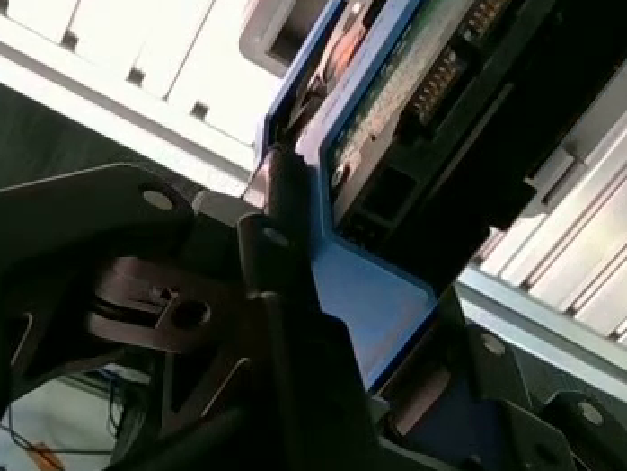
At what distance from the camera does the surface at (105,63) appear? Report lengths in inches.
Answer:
15.8 inches.
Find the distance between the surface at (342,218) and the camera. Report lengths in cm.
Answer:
13.1 centimetres.
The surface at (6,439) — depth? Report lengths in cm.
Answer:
142.2 centimetres.
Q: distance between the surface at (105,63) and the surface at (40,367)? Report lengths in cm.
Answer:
33.4 centimetres.
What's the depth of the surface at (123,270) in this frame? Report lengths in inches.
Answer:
4.0 inches.
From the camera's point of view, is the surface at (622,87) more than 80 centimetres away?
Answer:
No.
